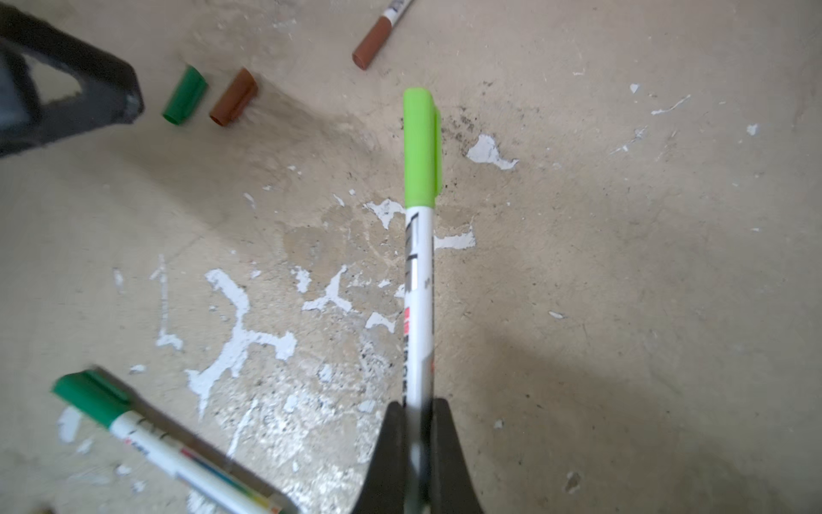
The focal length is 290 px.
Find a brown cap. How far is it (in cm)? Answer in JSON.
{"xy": [241, 91], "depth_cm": 20.4}
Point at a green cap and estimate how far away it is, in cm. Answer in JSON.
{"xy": [421, 115], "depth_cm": 10.2}
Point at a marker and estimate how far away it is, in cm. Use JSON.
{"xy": [84, 389], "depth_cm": 14.8}
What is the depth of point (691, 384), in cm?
13.9
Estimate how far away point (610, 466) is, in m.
0.131
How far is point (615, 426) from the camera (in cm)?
13.6
